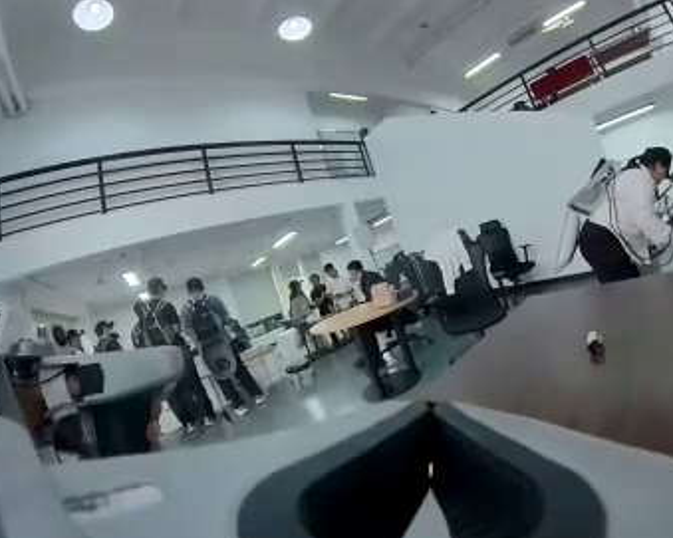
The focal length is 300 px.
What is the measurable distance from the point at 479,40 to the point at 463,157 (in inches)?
182.19

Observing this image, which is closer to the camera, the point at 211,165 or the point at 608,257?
the point at 608,257

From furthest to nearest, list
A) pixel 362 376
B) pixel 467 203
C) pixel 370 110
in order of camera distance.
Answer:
pixel 370 110
pixel 467 203
pixel 362 376

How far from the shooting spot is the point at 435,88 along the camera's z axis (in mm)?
6913

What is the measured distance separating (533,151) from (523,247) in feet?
4.335

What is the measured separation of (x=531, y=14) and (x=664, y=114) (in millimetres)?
4062

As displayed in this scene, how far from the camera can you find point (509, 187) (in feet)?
11.623

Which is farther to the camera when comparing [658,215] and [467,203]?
[467,203]

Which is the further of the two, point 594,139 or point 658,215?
point 594,139

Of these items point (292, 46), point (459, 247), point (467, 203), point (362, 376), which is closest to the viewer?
point (459, 247)

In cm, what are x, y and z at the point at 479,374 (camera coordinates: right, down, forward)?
(31.5, 24.9, 61.7)

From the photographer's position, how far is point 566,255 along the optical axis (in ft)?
4.947

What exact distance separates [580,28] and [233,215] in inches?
341.73

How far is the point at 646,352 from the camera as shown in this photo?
34.5 cm

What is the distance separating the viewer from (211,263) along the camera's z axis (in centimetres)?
637.8

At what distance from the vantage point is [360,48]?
19.667 ft

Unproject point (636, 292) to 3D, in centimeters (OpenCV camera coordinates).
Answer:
(84.2, 8.3, 58.3)

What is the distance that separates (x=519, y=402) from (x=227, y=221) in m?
4.499

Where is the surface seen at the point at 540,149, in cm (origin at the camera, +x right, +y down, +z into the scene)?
(254.9, -157.6, 308.7)

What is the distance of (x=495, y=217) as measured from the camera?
3787 millimetres

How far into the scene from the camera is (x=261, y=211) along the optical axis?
4.639m

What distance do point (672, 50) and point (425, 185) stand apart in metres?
4.534

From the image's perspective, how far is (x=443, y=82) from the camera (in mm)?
7044
